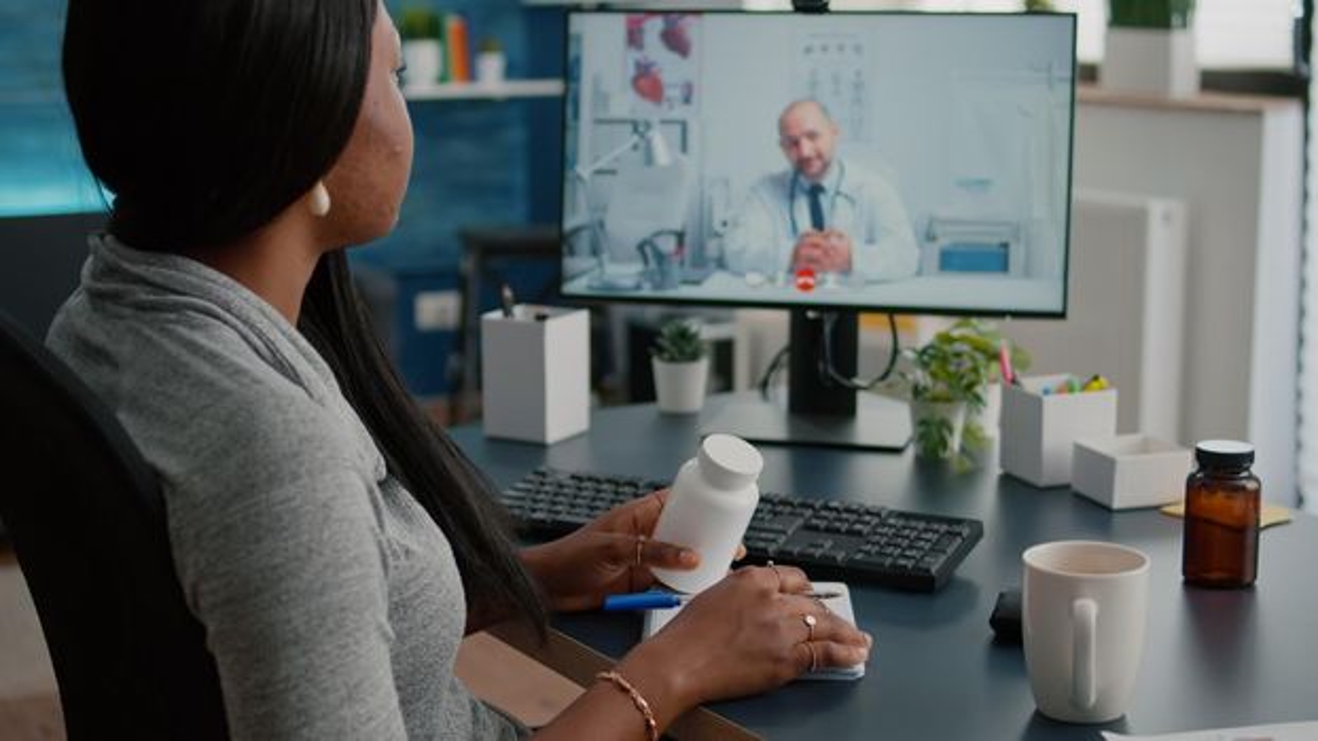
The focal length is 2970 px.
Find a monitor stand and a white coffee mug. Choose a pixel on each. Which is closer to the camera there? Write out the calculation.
Monitor stand: pixel (818, 399), depth ≈ 257.8 cm
White coffee mug: pixel (1083, 627), depth ≈ 177.6 cm
Compare the depths: 177.6 < 257.8
Closer: white coffee mug
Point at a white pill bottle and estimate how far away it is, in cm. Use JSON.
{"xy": [710, 509], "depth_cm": 195.0}
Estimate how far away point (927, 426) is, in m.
2.42
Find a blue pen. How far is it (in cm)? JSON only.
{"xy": [672, 600], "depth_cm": 197.2}
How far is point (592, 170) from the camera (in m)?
2.54
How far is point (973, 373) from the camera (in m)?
2.42
